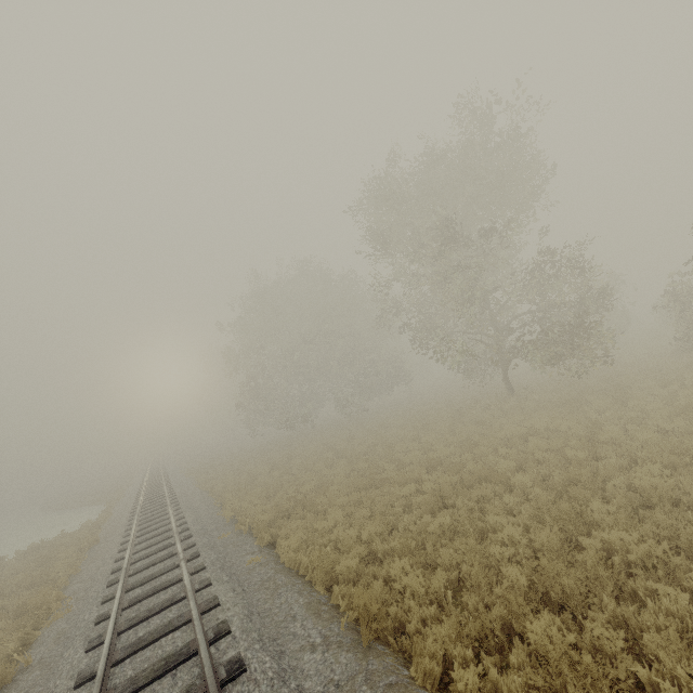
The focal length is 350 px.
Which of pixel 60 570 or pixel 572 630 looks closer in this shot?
pixel 572 630

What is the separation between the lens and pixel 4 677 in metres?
7.21

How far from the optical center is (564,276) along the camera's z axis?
17859 millimetres

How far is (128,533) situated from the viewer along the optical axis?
620 inches

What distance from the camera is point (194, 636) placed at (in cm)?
650

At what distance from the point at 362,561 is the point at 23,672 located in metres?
7.58

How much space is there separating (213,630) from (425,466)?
8.88m

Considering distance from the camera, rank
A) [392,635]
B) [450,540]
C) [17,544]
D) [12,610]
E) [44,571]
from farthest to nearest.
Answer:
[17,544] → [44,571] → [12,610] → [450,540] → [392,635]

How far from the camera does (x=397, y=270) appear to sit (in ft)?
73.0

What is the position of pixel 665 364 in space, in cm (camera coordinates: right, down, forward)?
(1552, 87, 1686)

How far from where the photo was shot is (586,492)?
783 centimetres

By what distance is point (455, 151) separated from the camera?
18281 mm

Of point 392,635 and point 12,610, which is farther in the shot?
point 12,610

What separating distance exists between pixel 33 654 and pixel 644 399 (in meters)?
19.6

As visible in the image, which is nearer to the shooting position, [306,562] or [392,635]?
[392,635]

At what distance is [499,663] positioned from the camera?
186 inches

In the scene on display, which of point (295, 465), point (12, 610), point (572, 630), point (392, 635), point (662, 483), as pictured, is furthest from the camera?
point (295, 465)

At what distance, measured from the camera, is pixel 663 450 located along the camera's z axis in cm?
841

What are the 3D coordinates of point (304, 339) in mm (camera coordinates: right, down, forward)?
(-4023, -679, 33438)

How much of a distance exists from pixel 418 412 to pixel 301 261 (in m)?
19.2

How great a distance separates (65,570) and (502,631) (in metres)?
17.2
